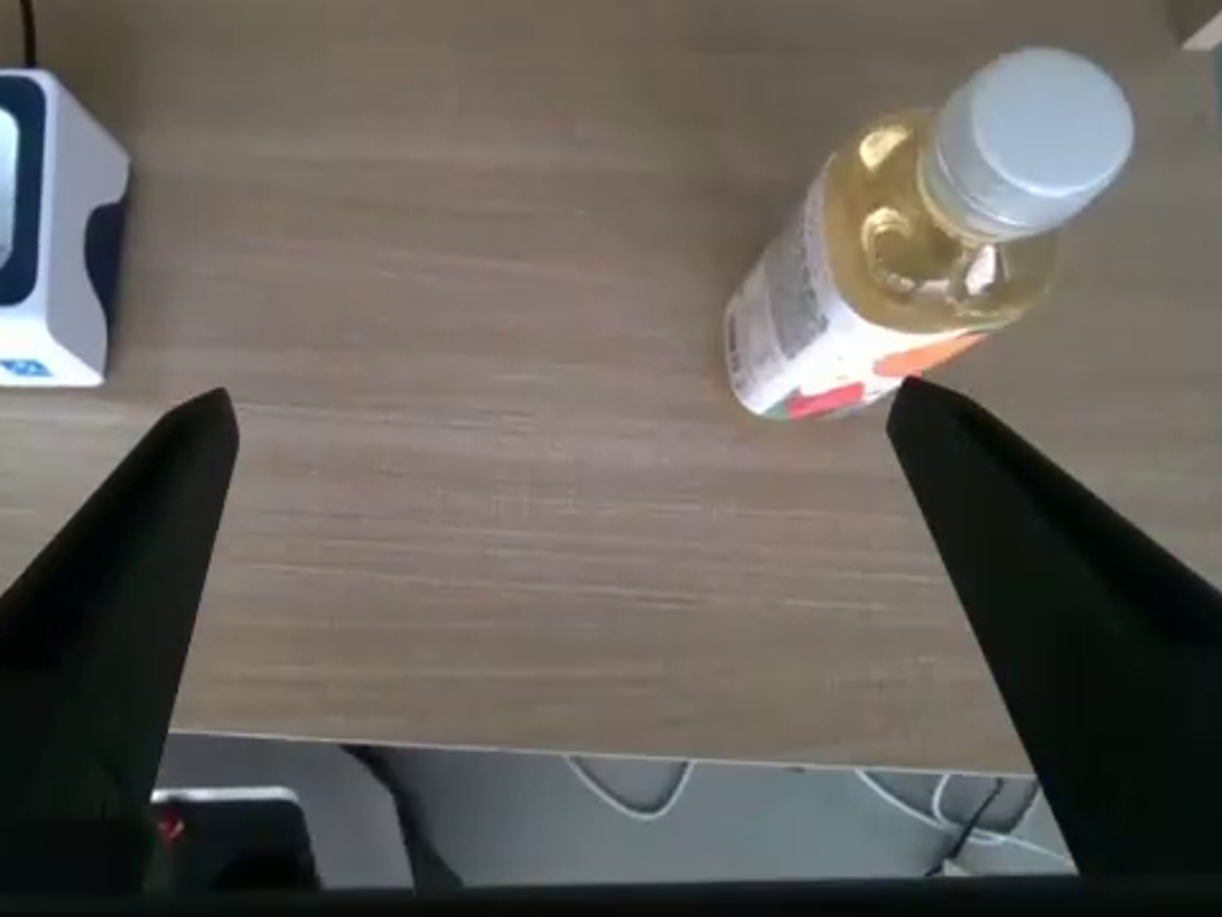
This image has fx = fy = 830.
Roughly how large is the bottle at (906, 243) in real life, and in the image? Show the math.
Actual span ≈ 16.9 cm
Edges: (725, 352), (1129, 110)
Apparent span = √((1129 - 725)² + (352 - 110)²) = 471 px
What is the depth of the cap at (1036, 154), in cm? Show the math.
Actual span ≈ 4.2 cm
Edges: (971, 81), (1083, 207)
Apparent span = √((1083 - 971)² + (207 - 81)²) = 169 px
Distance from the camera = focal length × actual span / apparent span = 830 × 4.2 / 169 = 20.6 cm
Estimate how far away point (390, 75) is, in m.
0.417
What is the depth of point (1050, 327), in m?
0.396
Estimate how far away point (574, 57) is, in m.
0.421
